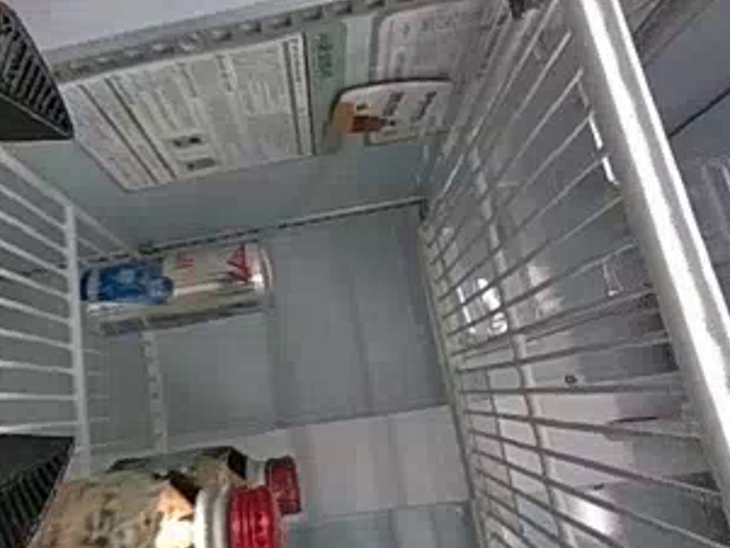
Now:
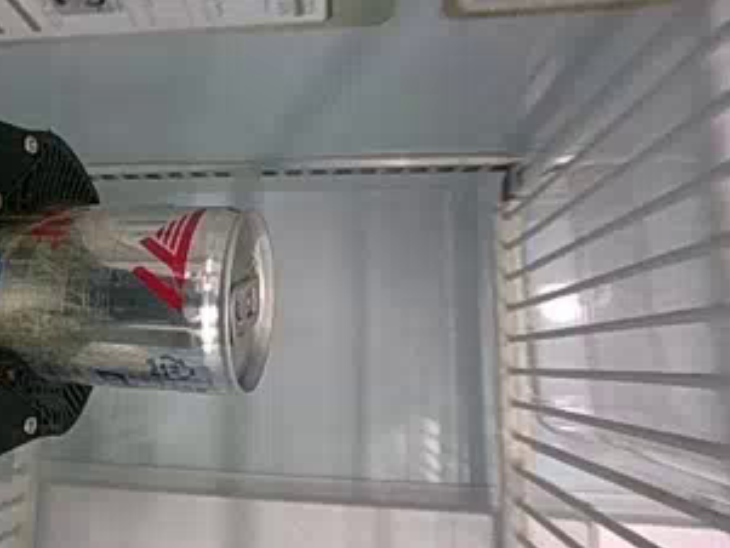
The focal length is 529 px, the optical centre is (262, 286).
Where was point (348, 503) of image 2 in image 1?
[364, 416]
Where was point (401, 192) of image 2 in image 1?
[362, 225]
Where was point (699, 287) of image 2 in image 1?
[484, 248]
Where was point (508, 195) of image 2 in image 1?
[422, 216]
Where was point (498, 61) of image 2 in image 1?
[394, 158]
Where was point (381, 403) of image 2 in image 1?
[374, 354]
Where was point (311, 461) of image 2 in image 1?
[337, 397]
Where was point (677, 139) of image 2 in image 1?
[468, 189]
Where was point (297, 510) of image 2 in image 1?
[334, 425]
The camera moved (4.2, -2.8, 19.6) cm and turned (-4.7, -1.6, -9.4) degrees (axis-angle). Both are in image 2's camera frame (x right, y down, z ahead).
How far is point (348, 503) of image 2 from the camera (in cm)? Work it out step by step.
In image 1: (364, 416)
Lens distortion: small
Corrected for the turn = (364, 416) rotated by (4.7, 1.6, 9.4) degrees = (359, 387)
Parallax in y = 387 - 503 = -116 px
Pixels from centre = 387 - 286 = 101 px
Depth = (focal length × move down - pixels from centre × move ahead) / parallax = (529 × (-2.8) - 101 × 19.6) / (-116) = (-1481.2 - 1979.6) / (-116) = -3460.8 / (-116) = 29.8 cm
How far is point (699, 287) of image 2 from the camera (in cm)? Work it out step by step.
In image 1: (484, 248)
Lens distortion: small
Corrected for the turn = (484, 248) rotated by (4.7, 1.6, 9.4) degrees = (510, 242)
Parallax in x = 510 - 699 = -189 px
Pixels from centre = 510 - 262 = 248 px
Depth = (focal length × move right - pixels from centre × move ahead) / parallax = (529 × 4.2 - 248 × 19.6) / (-189) = (2221.8 - 4860.8) / (-189) = -2639 / (-189) = 14.0 cm
